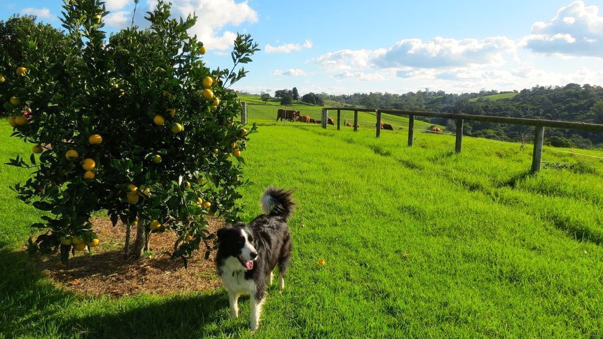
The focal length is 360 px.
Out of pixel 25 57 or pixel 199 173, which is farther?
pixel 199 173

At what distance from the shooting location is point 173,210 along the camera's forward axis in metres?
3.39

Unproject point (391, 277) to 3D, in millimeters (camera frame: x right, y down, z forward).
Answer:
(1056, 1266, 4265)

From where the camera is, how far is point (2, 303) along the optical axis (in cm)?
341

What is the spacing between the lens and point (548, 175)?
8116 millimetres

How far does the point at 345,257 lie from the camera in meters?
4.76

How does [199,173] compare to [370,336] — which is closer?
[370,336]

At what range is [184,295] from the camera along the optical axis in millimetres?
3860

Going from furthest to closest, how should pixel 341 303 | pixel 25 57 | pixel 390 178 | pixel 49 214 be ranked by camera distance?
pixel 390 178
pixel 49 214
pixel 341 303
pixel 25 57

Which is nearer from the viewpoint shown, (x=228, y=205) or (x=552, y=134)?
(x=228, y=205)

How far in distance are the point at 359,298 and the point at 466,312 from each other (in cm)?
103

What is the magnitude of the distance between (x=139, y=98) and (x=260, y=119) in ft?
106

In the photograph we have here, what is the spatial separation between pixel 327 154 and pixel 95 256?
8.36 meters

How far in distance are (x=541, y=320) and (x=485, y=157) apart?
7.98m

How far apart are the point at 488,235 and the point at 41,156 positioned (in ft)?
18.6

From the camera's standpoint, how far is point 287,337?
3.24 m

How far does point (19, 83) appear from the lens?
2.88 m

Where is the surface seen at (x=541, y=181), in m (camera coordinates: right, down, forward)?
(5.04, 0.26, 7.71)

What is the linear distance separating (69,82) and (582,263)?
5998 mm

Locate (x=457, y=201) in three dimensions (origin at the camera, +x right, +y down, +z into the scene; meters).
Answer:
(2.95, 0.61, 6.94)

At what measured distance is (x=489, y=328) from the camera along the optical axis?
337 cm

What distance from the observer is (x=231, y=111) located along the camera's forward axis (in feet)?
12.3

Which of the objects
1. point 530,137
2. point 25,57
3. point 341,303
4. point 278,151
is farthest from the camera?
point 530,137
